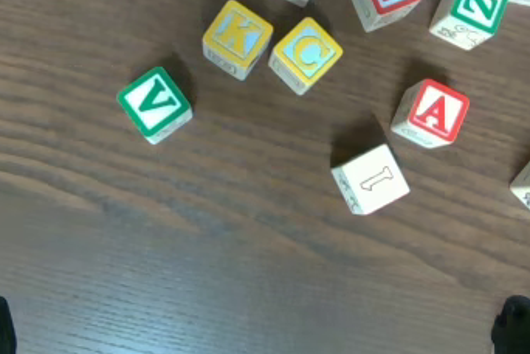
Is the yellow cube at (306, 53) left or right of the gripper, and by how much? Right 0.03 m.
How much further along its pointing direction must the tool tip go to reach the level of the yellow cube at (306, 53)? 0.21 m.
